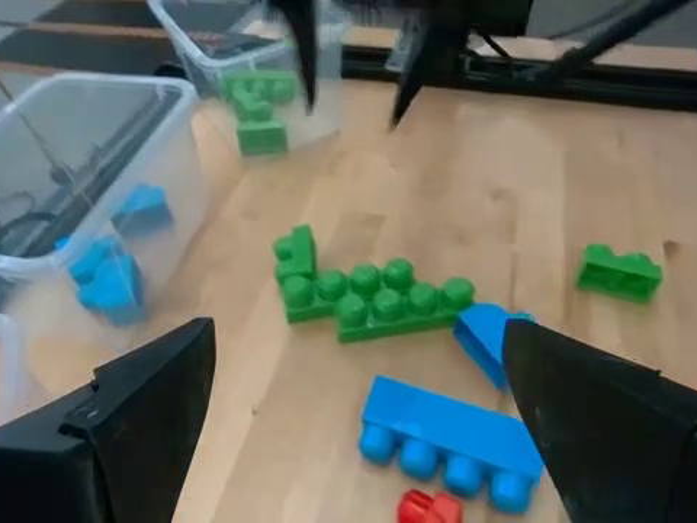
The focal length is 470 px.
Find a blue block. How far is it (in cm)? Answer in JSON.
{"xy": [445, 430], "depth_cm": 34.4}
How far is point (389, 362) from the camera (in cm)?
42.0
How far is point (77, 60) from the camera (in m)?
2.717
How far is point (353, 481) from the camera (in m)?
0.357
